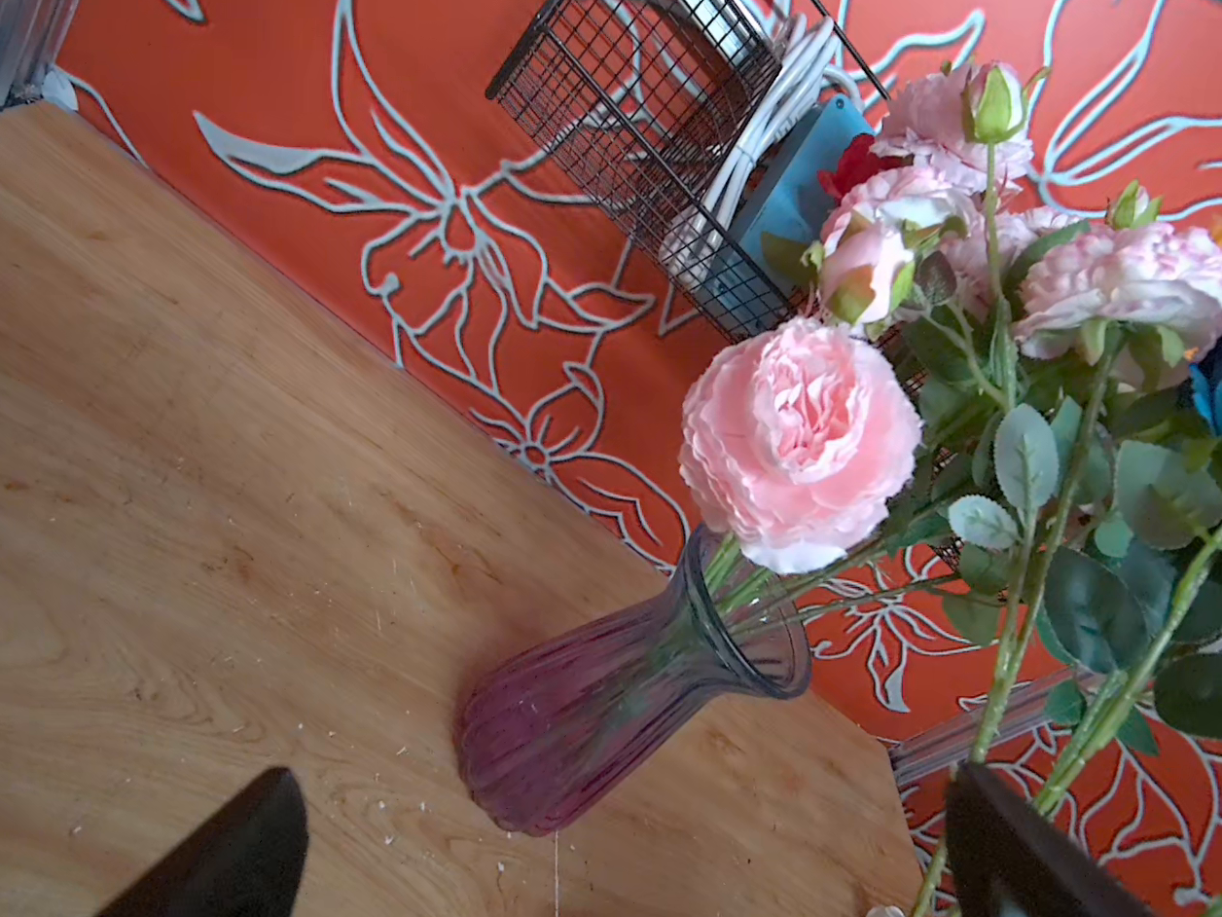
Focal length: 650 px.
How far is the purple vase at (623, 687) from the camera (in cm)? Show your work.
Actual size ≈ 22.5 cm
Opposite edges: (465, 784), (776, 594)
Size in pixels = √((776 - 465)² + (784 - 594)²) = 364 px
Depth = focal length × actual size / size in pixels = 650 × 22.5 / 364 = 40.2 cm
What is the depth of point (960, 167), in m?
0.312
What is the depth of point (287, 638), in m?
0.395
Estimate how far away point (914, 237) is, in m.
0.283
